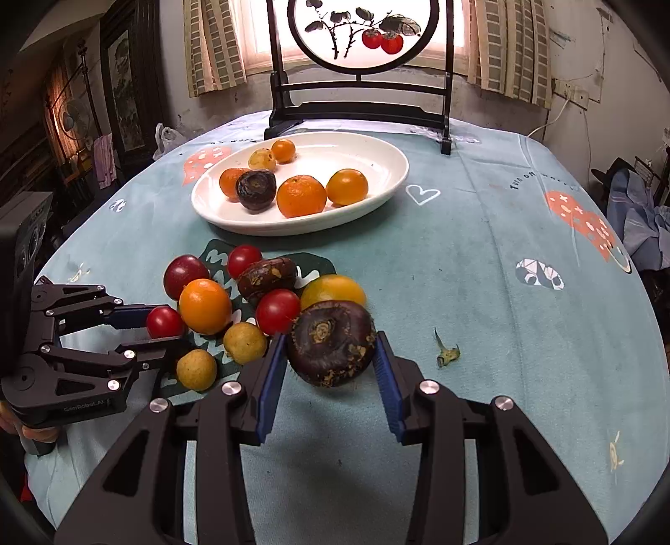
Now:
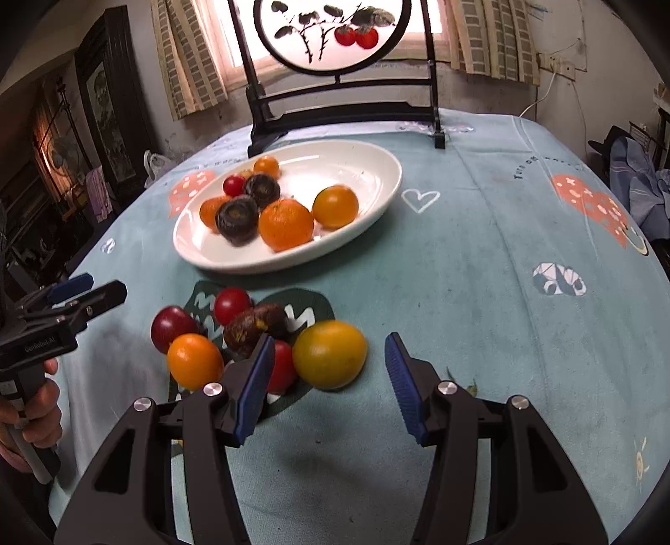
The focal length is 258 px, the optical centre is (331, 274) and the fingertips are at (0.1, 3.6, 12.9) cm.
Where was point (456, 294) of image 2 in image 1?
[445, 273]
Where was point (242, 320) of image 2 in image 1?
[258, 267]
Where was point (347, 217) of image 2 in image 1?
[356, 197]
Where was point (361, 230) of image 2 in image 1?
[367, 210]
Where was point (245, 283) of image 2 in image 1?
[257, 243]
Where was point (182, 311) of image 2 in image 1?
[197, 260]
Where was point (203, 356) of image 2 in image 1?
[215, 299]
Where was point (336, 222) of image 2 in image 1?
[346, 200]
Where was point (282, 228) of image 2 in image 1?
[298, 198]
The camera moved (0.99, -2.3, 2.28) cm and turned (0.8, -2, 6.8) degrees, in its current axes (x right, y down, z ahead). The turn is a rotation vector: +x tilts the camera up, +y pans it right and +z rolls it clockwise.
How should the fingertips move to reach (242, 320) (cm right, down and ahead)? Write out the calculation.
In image 1: (258, 267)
Lens distortion: small
Without the rotation = (258, 267) rotated by (-0.8, 2, -6.8) degrees = (268, 279)
Disparity in y = 279 − 320 = -41 px
Pixels from centre = 279 − 274 = 5 px
Depth = (focal length × move down − pixels from centre × move ahead) ÷ disparity = (258 × (-2.3) − 5 × 2.28) ÷ (-41) = (-593.4 − 11.4) ÷ (-41) = -604.8 ÷ (-41) = 14.8 cm
Right of the camera ≈ -5.4 cm
Down from the camera ≈ 2.8 cm
Offset = (right, down, depth) − fingertips = (-5.4, 2.8, 14.8) − (0.1, 3.6, 12.9) = (-5.5, -0.8, 1.9) cm
Would the fingertips close on that exact spot? no
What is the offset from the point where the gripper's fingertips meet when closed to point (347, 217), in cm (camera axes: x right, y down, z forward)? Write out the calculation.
In image 1: (356, 197)
Lens distortion: too large to triangulate
Estimated depth ≈ 21.2 cm
Right of the camera = (x − centre x) × depth ÷ focal length = (347 − 331) × 21.2 ÷ 258 = 1.3 cm
Down from the camera = (y − centre y) × depth ÷ focal length = (217 − 274) × 21.2 ÷ 258 = -4.7 cm
Offset = (right, down, depth) − fingertips = (1.3, -4.7, 21.2) − (0.1, 3.6, 12.9) = (1.2, -8.3, 8.3) cm
Would the fingertips close on that exact spot? no
